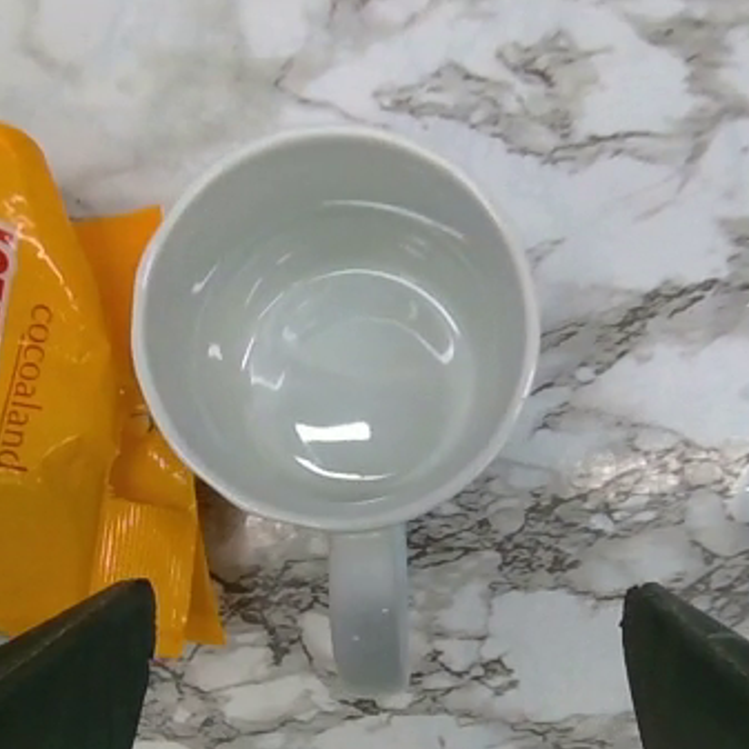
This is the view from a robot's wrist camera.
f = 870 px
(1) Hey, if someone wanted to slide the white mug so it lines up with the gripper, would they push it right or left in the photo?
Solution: right
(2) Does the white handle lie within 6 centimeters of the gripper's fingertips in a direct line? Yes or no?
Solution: yes
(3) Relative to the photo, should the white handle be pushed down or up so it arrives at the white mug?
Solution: up
